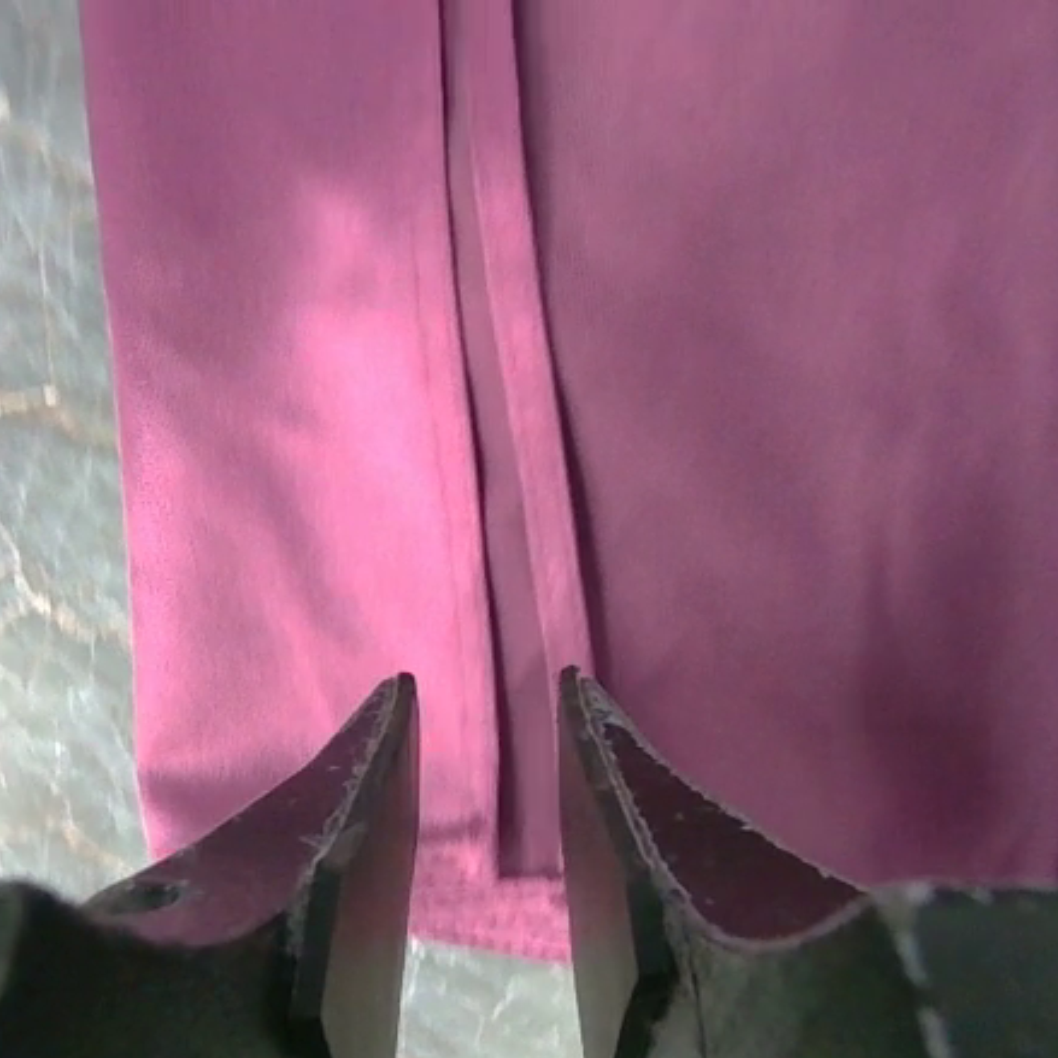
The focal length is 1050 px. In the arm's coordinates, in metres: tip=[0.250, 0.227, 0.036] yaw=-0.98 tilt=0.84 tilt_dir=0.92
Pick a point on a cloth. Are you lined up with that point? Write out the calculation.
Cloth: pixel (656, 307)
Where the gripper would land if it went straight down: (538, 668)
Error right in the picture ≈ 0.018 m
Error up in the picture ≈ 0.058 m
Picture right, in the arm's axes = (cos(yaw), sin(yaw)) = (cos(-0.98), sin(-0.98)) = (0.557, -0.830)
Picture up, in the arm's axes = (-sin(yaw), cos(yaw)) = (0.830, 0.557)
Move = error right · picture right + error up · picture up = 0.018 · (0.557, -0.830) + 0.058 · (0.830, 0.557) = (0.058, 0.017) m
Goal = tip + move = (0.250, 0.227) + (0.058, 0.017) = (0.308, 0.244) m
Length of the move = √(0.058² + 0.017²) = 0.060 m
Lined up (within 0.02 m)? 0.060 ≥ 0.02, so no
